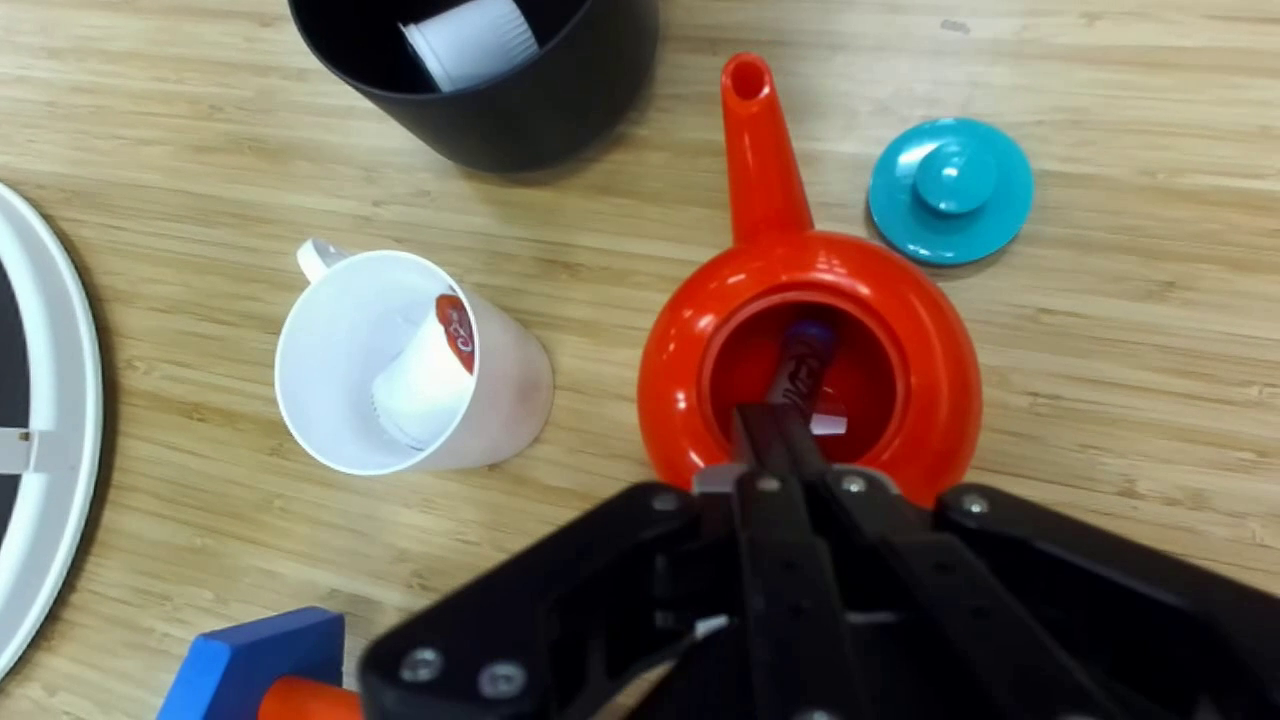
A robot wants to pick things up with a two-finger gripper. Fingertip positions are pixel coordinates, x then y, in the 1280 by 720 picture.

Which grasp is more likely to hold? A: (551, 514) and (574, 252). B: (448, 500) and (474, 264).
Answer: B

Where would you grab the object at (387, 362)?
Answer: [[413, 495], [478, 266]]

